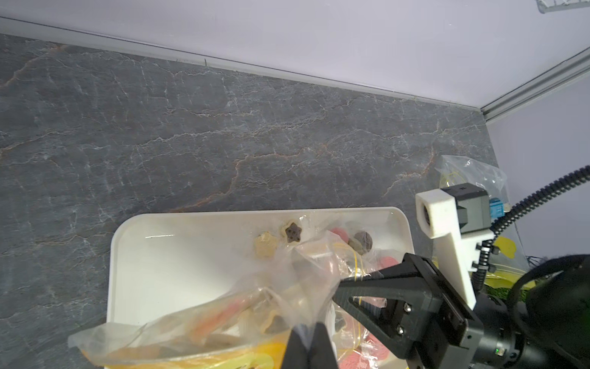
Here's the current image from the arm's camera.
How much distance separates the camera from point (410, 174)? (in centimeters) 46.3 cm
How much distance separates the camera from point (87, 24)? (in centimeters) 32.0 cm
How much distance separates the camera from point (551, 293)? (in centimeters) 16.2 cm
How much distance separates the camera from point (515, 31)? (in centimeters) 42.1 cm
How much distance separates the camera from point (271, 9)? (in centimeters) 33.3 cm
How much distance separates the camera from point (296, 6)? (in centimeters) 33.4 cm
